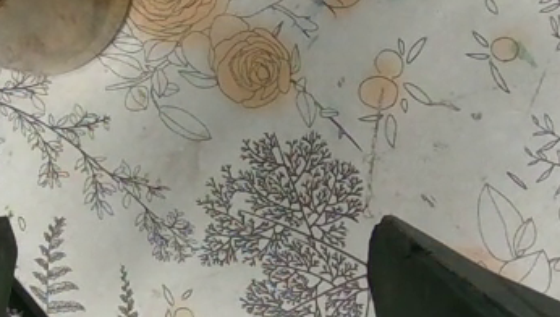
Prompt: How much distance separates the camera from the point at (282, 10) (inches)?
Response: 9.4 inches

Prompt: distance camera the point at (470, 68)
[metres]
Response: 0.237 metres

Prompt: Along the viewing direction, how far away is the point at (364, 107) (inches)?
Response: 9.4 inches

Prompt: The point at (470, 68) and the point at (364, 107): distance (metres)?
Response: 0.036 metres

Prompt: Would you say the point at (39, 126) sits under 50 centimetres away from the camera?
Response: yes

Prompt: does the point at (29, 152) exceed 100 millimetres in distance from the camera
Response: yes

